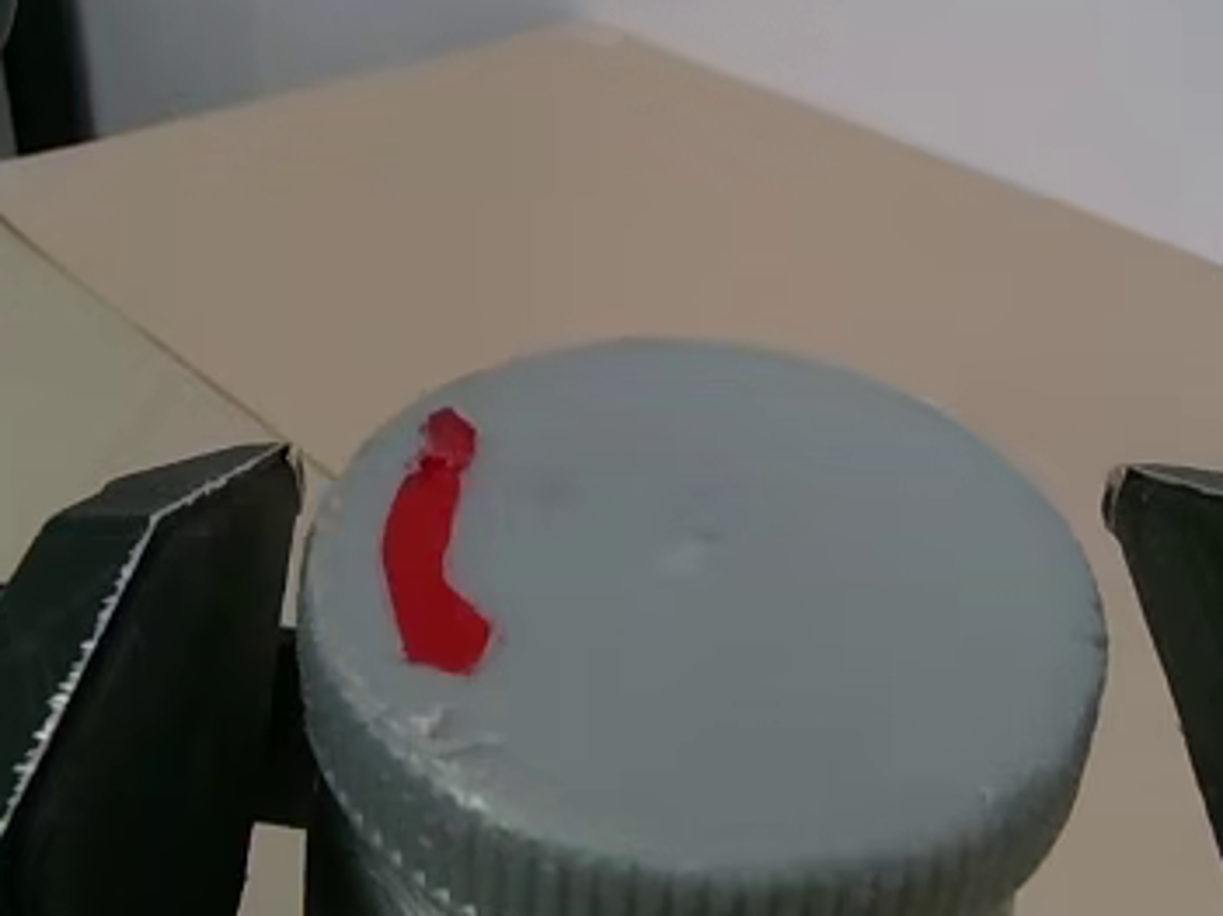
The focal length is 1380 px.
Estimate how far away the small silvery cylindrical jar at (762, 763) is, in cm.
7.1
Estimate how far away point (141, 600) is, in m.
0.068
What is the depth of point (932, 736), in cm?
7.0
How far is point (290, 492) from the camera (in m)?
0.091
